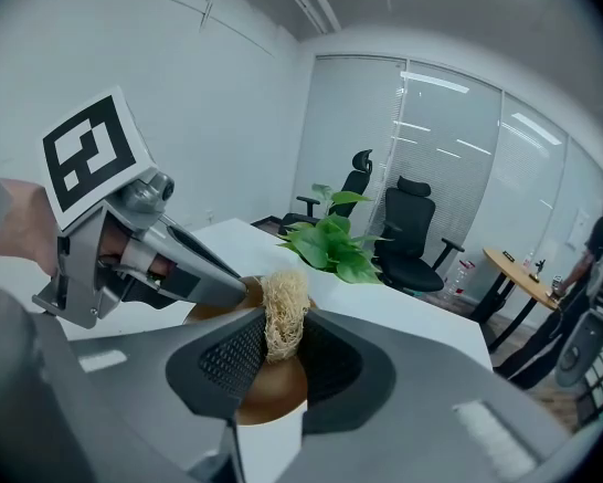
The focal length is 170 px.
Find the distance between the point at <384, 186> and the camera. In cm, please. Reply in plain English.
Looking through the camera, the point at <384, 186> is about 167 cm away.

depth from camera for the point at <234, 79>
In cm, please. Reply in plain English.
From the lens, the point at <234, 79> is about 99 cm away.

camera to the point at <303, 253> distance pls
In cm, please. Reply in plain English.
Seen from the camera, the point at <303, 253> lies at a depth of 24 cm.

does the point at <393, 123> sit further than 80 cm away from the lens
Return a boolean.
true

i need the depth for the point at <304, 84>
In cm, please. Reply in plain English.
From where the picture was taken, the point at <304, 84> is about 157 cm away.

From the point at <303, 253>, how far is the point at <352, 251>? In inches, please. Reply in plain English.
The straight-line distance between the point at <303, 253> and the point at <352, 251> is 4 in.

